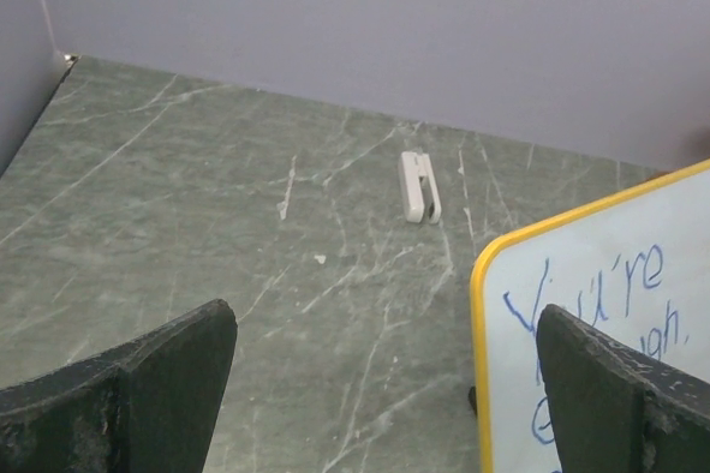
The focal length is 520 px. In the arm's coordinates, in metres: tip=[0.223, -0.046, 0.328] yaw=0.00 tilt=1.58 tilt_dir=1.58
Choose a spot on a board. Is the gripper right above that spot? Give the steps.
Board: pixel (639, 259)
Spot straight below the gripper: below the image
Gap right in the image: about 0.213 m
Gap up in the image: about 0.154 m
Image right, in the arm's axes = (cos(yaw), sin(yaw)) = (cos(0.00), sin(0.00)) = (1.000, 0.000)
Image up, in the arm's axes = (-sin(yaw), cos(yaw)) = (0.000, 1.000)
Move = gap right * image right + gap up * image up = 0.213 * (1.000, 0.000) + 0.154 * (0.000, 1.000) = (0.213, 0.154) m
Target = tip + move = (0.223, -0.046) + (0.213, 0.154) = (0.436, 0.108) m
Distance to move = sqrt(0.213^2 + 0.154^2) = 0.263 m
Lined up (within 0.02 m)? 0.263 >= 0.02, so no
